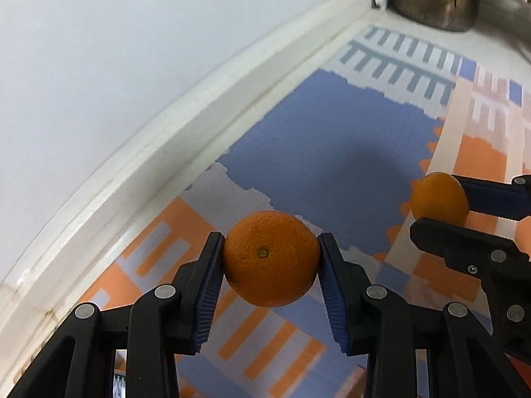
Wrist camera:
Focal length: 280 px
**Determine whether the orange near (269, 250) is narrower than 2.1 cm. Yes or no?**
No

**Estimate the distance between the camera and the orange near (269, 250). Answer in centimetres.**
About 10.2 cm

